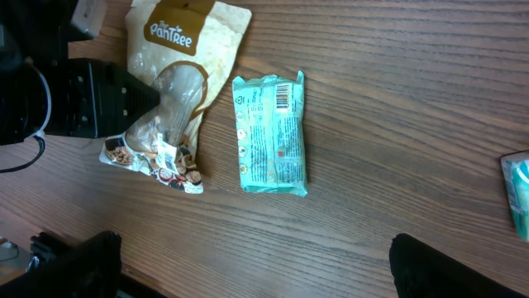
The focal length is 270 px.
**How wide should I open the fingers to get around the green wipes packet near (269, 102)? Round it.**
Around 0.07 meters, I'd say.

**Give me a length estimate for the green wipes packet near (269, 102). Round it.**
around 0.13 meters

**Find the distance between the barcode near (283, 88) and the camera. Round it.**
That's 0.27 meters.

**Measure the green wipes packet near (269, 102) to the barcode near (283, 88), straight line. Round it.**
Roughly 0.02 meters.

